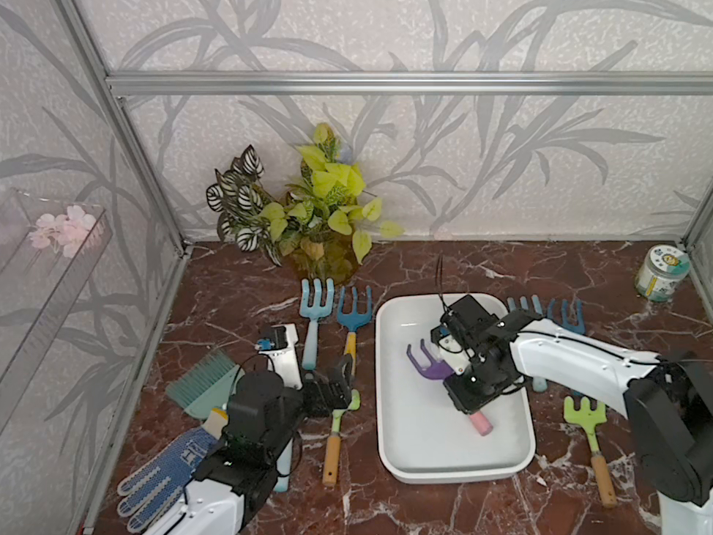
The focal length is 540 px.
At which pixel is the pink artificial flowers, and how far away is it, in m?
(67, 232), 0.781 m
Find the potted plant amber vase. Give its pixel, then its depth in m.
(318, 222), 1.022 m
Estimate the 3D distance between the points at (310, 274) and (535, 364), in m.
0.61
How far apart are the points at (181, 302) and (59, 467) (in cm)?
37.7
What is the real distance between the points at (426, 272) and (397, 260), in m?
0.07
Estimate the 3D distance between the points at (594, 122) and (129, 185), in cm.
93.2
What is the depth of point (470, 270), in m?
1.18
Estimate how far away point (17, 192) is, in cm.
76.2
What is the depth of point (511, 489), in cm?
87.8
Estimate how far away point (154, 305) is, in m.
1.17
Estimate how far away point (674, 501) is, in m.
0.54
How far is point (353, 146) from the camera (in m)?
1.08
